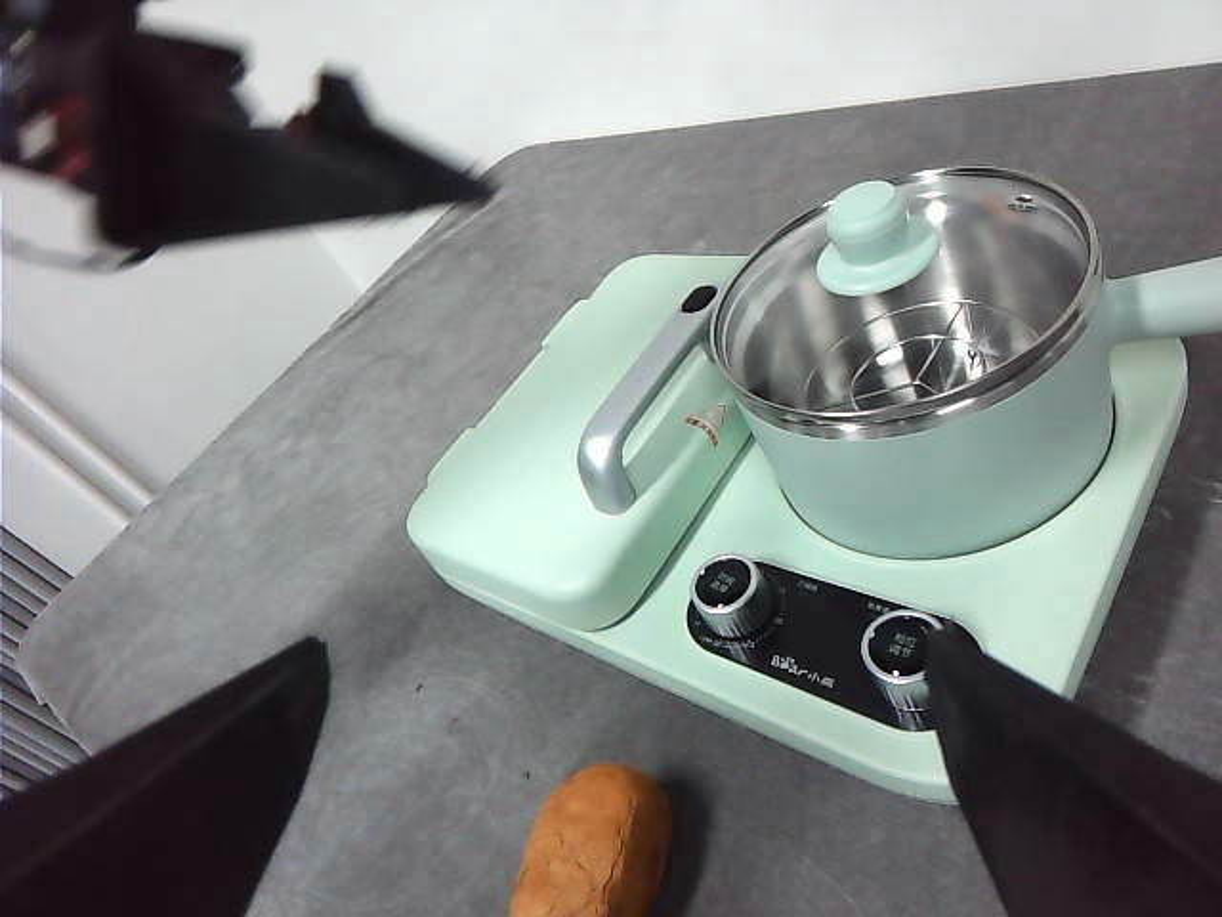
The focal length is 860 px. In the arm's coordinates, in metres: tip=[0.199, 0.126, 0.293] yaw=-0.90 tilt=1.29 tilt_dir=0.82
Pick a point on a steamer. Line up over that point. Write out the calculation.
Steamer: pixel (955, 459)
Spot straight below the gripper: below the picture
Offset right in the picture ≈ 0.064 m
Offset up in the picture ≈ 0.178 m
Picture right, in the arm's axes = (cos(yaw), sin(yaw)) = (cos(-0.90), sin(-0.90)) = (0.622, -0.783)
Picture up, in the arm's axes = (-sin(yaw), cos(yaw)) = (0.783, 0.622)
Move = offset right * picture right + offset up * picture up = 0.064 * (0.622, -0.783) + 0.178 * (0.783, 0.622) = (0.179, 0.061) m
New position = tip + move = (0.199, 0.126) + (0.179, 0.061) = (0.378, 0.187) m
Length of the move = sqrt(0.179^2 + 0.061^2) = 0.189 m
Lined up before moving (within 0.02 m)? 0.189 >= 0.02, so no
